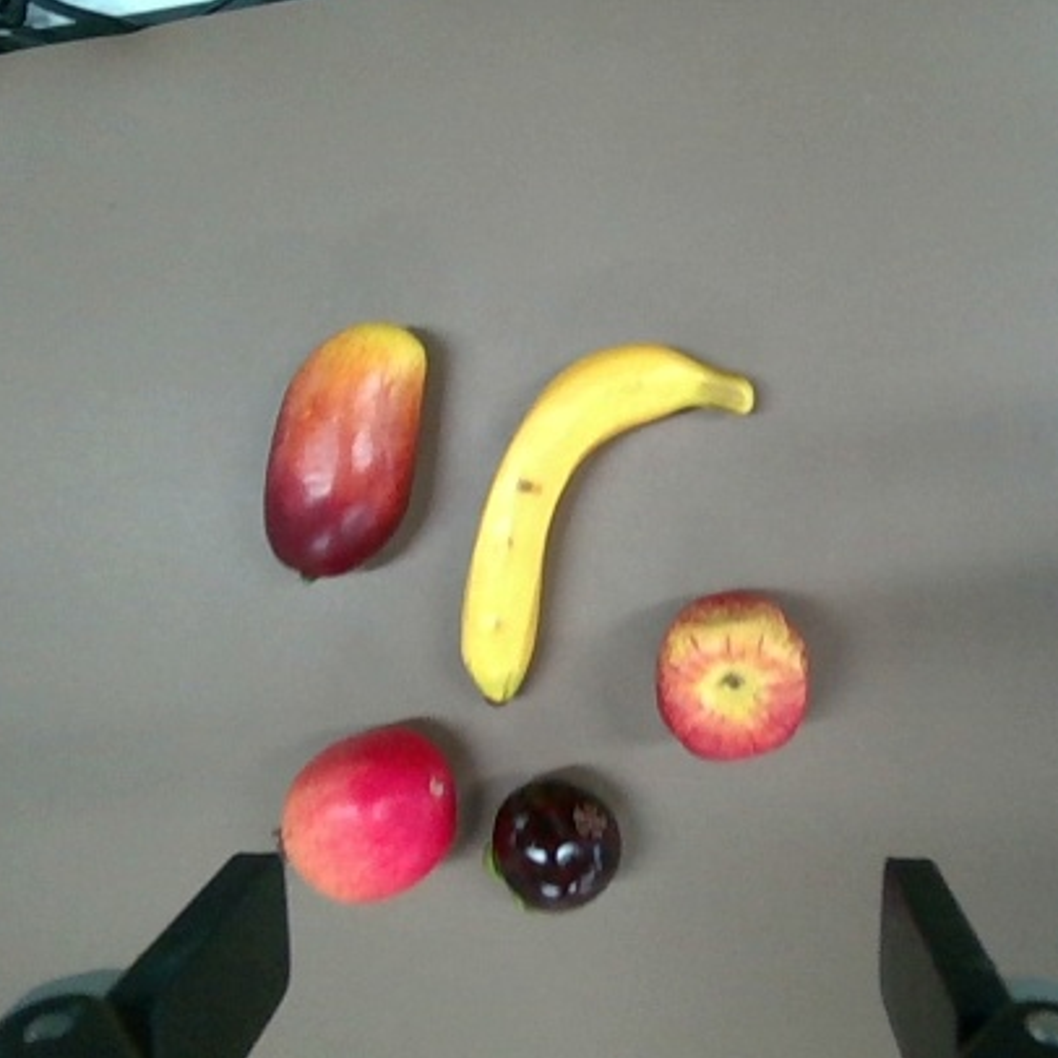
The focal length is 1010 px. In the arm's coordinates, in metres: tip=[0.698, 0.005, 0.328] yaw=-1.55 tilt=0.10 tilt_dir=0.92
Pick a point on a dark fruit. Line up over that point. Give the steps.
Dark fruit: at (553, 848)
Spot straight below the gripper: (671, 653)
Error right in the picture ~ -0.055 m
Error up in the picture ~ -0.089 m
Picture right, in the arm's axes = (cos(yaw), sin(yaw)) = (cos(-1.55), sin(-1.55)) = (0.021, -1.000)
Picture up, in the arm's axes = (-sin(yaw), cos(yaw)) = (1.000, 0.021)
Move = error right * picture right + error up * picture up = -0.055 * (0.021, -1.000) + (-0.089) * (1.000, 0.021) = (-0.090, 0.053) m
Target = tip + move = (0.698, 0.005) + (-0.090, 0.053) = (0.608, 0.058) m
Distance to move = sqrt((-0.090)**2 + 0.053**2) = 0.104 m
Lined up before the move (within 0.02 m)? 0.104 >= 0.02, so no
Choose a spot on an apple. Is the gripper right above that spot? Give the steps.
Apple: at (733, 657)
Spot straight below the gripper: (671, 653)
Error right in the picture ~ 0.027 m
Error up in the picture ~ -0.002 m
Picture right, in the arm's axes = (cos(yaw), sin(yaw)) = (cos(-1.55), sin(-1.55)) = (0.021, -1.000)
Picture up, in the arm's axes = (-sin(yaw), cos(yaw)) = (1.000, 0.021)
Move = error right * picture right + error up * picture up = 0.027 * (0.021, -1.000) + (-0.002) * (1.000, 0.021) = (-0.001, -0.027) m
Target = tip + move = (0.698, 0.005) + (-0.001, -0.027) = (0.697, -0.022) m
Distance to move = sqrt((-0.001)**2 + (-0.027)**2) = 0.027 m
Lined up (within 0.02 m)? 0.027 >= 0.02, so no
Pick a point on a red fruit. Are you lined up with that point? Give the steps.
Red fruit: at (368, 822)
Spot straight below the gripper: (671, 653)
Error right in the picture ~ -0.134 m
Error up in the picture ~ -0.073 m
Picture right, in the arm's axes = (cos(yaw), sin(yaw)) = (cos(-1.55), sin(-1.55)) = (0.021, -1.000)
Picture up, in the arm's axes = (-sin(yaw), cos(yaw)) = (1.000, 0.021)
Move = error right * picture right + error up * picture up = -0.134 * (0.021, -1.000) + (-0.073) * (1.000, 0.021) = (-0.076, 0.132) m
Target = tip + move = (0.698, 0.005) + (-0.076, 0.132) = (0.622, 0.137) m
Distance to move = sqrt((-0.076)**2 + 0.132**2) = 0.152 m
Lined up (within 0.02 m)? 0.152 >= 0.02, so no
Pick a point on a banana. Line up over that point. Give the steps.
Banana: at (613, 392)
Spot straight below the gripper: (671, 653)
Error right in the picture ~ -0.025 m
Error up in the picture ~ 0.115 m
Picture right, in the arm's axes = (cos(yaw), sin(yaw)) = (cos(-1.55), sin(-1.55)) = (0.021, -1.000)
Picture up, in the arm's axes = (-sin(yaw), cos(yaw)) = (1.000, 0.021)
Move = error right * picture right + error up * picture up = -0.025 * (0.021, -1.000) + 0.115 * (1.000, 0.021) = (0.114, 0.027) m
Target = tip + move = (0.698, 0.005) + (0.114, 0.027) = (0.812, 0.032) m
Distance to move = sqrt(0.114**2 + 0.027**2) = 0.117 m
Lined up before the move (within 0.02 m)? 0.117 >= 0.02, so no
